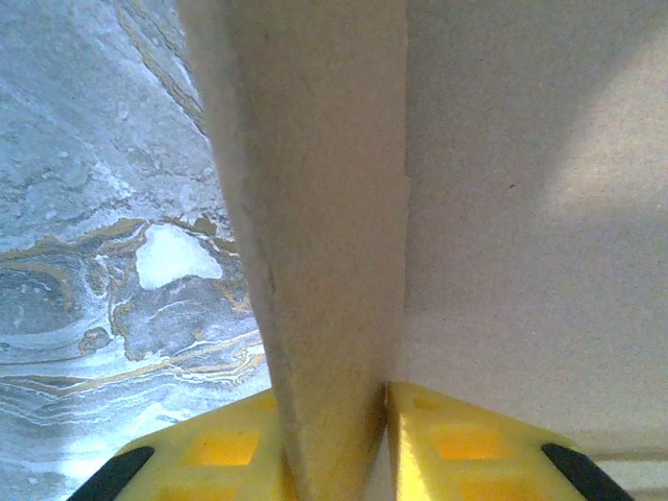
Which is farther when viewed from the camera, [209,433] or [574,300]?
[574,300]

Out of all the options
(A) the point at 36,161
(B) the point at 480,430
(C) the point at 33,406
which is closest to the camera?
(B) the point at 480,430

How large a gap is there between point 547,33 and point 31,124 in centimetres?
12.0

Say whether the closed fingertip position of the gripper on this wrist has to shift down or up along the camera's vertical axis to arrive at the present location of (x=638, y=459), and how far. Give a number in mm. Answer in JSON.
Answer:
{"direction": "down", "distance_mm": 42}

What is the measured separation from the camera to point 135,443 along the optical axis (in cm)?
6.5

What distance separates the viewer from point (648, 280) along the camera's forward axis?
4.76 inches

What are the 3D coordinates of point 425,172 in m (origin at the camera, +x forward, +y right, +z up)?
(0.106, 0.022, 0.020)

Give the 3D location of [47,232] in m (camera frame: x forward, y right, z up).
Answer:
(0.100, -0.072, 0.005)

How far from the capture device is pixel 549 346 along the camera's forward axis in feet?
0.42

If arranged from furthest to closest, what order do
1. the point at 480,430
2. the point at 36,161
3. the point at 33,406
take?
the point at 33,406
the point at 36,161
the point at 480,430

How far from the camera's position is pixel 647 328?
0.416 ft

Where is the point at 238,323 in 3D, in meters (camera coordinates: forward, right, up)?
(0.117, -0.029, -0.021)

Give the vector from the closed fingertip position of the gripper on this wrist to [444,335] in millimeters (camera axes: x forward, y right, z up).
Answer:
(31, 30, 9)

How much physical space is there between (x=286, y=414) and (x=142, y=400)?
3.22 inches

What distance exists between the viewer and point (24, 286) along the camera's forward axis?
10.4 cm

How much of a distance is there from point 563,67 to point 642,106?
25 mm

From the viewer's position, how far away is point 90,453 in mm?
127

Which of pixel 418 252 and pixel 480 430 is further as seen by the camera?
pixel 418 252

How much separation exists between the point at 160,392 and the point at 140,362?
1.2 centimetres

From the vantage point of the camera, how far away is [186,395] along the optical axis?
124 millimetres

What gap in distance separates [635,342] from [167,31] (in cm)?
15.7

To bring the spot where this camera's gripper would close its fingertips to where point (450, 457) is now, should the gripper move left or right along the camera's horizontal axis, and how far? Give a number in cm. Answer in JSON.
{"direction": "right", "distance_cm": 1.8}

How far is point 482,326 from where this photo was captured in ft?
0.41

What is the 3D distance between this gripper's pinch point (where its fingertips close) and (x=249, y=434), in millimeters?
29

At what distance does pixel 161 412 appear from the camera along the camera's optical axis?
0.12 meters

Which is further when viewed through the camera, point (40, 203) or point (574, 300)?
point (574, 300)
